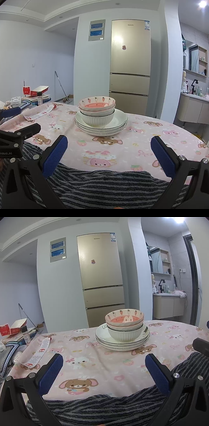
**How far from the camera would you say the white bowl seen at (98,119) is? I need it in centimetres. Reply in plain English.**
I'd say 28.8 cm.

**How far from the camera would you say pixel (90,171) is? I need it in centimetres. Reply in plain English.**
I'd say 16.9 cm.

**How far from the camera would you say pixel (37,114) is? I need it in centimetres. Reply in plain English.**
I'd say 46.0 cm.

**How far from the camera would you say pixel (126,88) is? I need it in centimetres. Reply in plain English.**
I'd say 123.4 cm.

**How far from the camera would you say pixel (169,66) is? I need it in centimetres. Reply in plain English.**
I'd say 103.3 cm.

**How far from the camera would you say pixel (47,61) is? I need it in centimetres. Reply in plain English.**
I'd say 243.1 cm.

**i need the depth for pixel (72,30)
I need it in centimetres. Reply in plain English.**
Its depth is about 236.0 cm.

